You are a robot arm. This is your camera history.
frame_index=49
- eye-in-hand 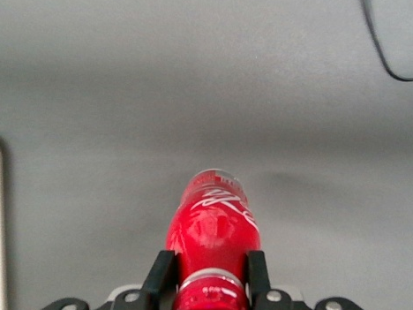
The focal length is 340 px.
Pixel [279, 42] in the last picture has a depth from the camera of 0.359 m.
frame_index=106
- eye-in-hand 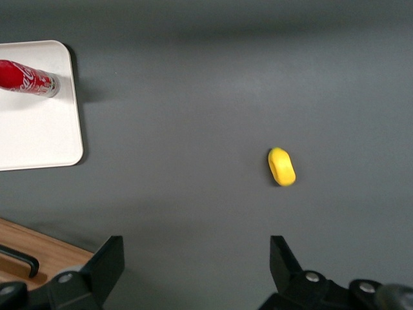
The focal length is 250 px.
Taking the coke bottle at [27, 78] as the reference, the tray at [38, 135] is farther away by 0.106 m.
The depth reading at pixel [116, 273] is 0.130 m.
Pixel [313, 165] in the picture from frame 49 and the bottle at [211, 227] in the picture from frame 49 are 0.241 m apart.
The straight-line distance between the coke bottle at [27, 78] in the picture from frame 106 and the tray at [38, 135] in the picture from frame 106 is 0.150 m.
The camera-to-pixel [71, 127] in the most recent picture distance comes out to 0.540 m.
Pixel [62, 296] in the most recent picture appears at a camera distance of 0.083 m.
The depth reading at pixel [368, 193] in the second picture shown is 0.578 m.
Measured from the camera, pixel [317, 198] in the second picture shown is 0.576 m away.
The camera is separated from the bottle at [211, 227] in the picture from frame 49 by 0.154 m.
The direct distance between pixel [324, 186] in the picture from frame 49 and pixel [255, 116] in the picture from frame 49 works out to 0.108 m.
